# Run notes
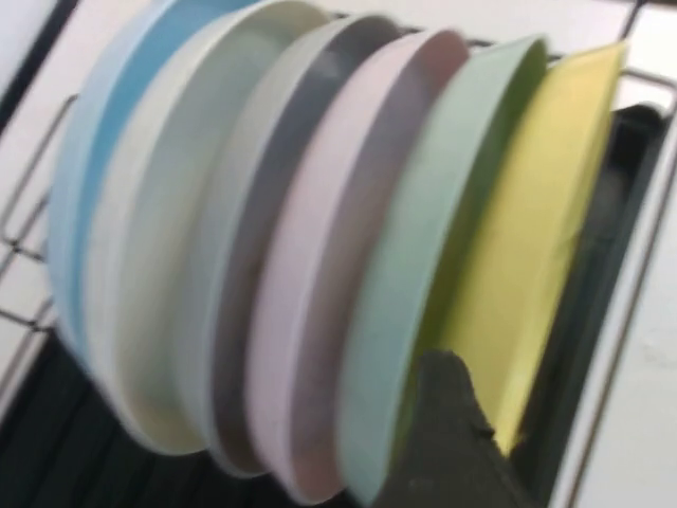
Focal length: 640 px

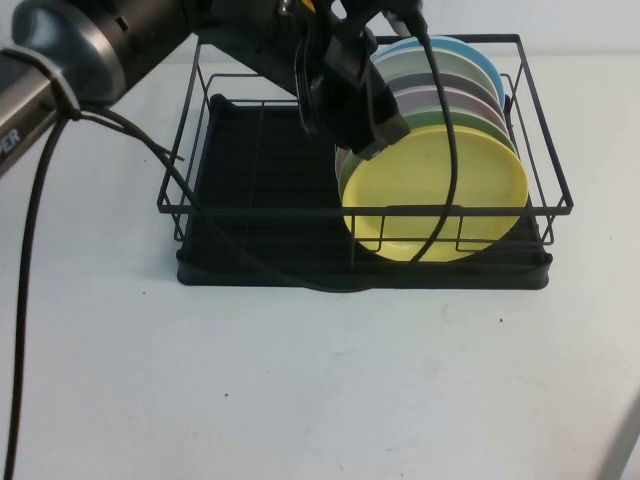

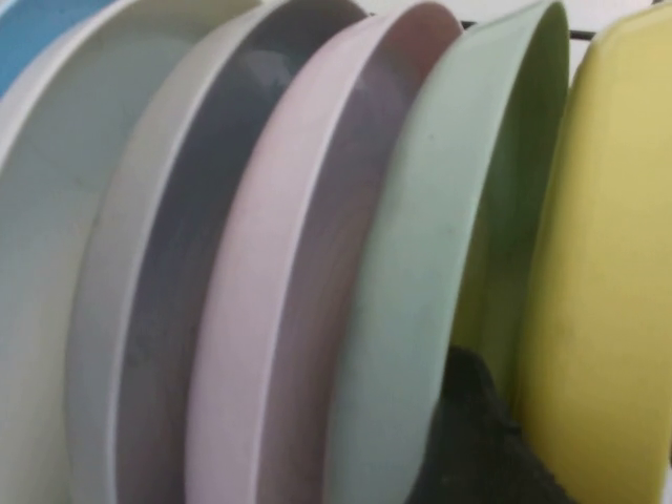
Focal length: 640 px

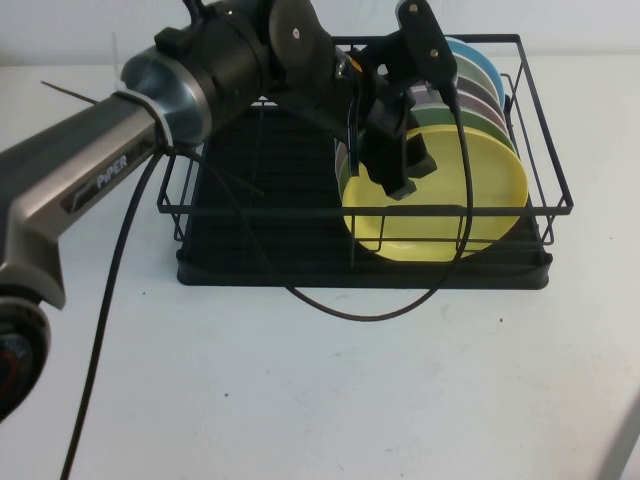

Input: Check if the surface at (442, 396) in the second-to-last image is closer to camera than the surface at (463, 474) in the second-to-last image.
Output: No
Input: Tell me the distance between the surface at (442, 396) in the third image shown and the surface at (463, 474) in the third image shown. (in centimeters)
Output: 2.1 cm
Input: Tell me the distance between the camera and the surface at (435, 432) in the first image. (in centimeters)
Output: 8.3 cm
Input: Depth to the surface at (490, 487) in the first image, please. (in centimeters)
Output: 6.9 cm
